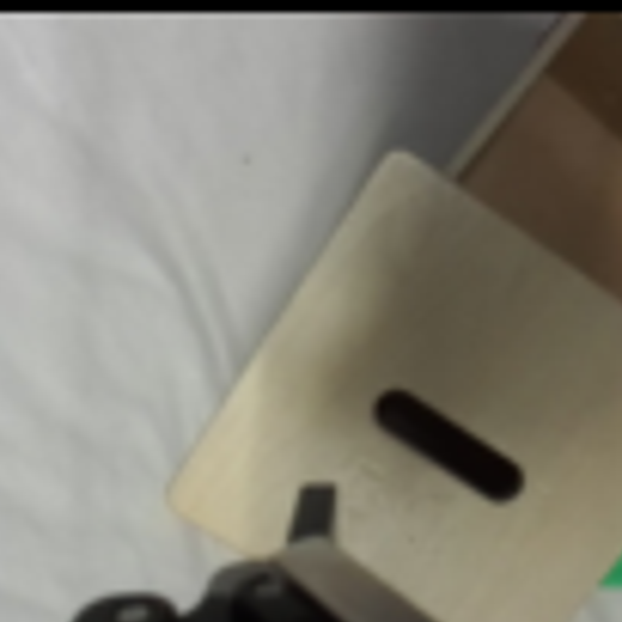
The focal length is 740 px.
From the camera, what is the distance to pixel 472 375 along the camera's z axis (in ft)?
0.818

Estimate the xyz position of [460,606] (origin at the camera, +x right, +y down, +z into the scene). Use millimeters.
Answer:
(55, 109, 257)

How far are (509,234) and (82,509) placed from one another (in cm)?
26.5

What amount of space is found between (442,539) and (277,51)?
0.230 metres

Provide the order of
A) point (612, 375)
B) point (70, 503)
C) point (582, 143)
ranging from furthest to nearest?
point (70, 503) > point (582, 143) > point (612, 375)

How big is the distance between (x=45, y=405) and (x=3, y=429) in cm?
2.6

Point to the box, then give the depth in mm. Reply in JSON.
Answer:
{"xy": [466, 448], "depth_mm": 250}

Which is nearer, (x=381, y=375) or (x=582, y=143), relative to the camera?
(x=381, y=375)

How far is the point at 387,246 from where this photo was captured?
249 mm

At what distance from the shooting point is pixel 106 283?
14.69 inches

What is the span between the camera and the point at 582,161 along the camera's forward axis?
1.117 feet

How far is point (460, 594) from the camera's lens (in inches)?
10.11

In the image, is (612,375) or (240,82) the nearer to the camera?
(612,375)

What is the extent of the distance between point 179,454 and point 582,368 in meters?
0.215

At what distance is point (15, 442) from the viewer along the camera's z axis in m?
0.386

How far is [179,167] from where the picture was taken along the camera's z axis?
36.4cm

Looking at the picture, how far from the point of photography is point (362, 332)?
252 mm

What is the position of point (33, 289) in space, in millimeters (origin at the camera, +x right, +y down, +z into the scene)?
(-133, -9, 377)
